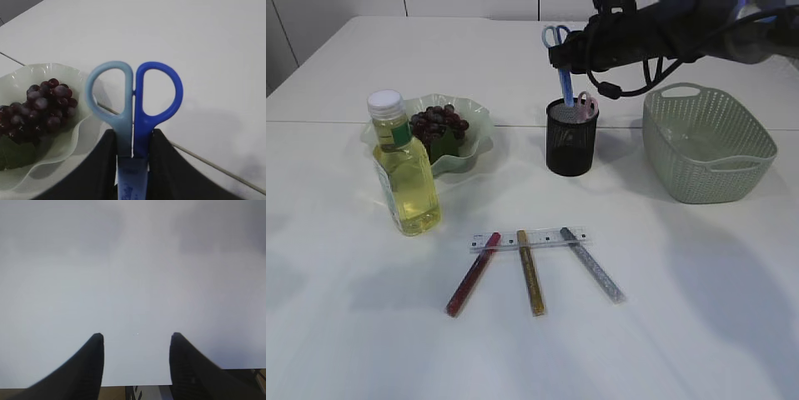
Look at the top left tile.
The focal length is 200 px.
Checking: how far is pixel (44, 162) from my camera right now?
Roughly 246 millimetres from the viewpoint.
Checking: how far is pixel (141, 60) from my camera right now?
Roughly 430 millimetres from the viewpoint.
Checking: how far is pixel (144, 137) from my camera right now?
Roughly 112 millimetres from the viewpoint.
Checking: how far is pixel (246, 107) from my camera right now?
Roughly 323 millimetres from the viewpoint.
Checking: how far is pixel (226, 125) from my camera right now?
Roughly 308 millimetres from the viewpoint.
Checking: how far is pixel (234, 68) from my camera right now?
Roughly 379 millimetres from the viewpoint.
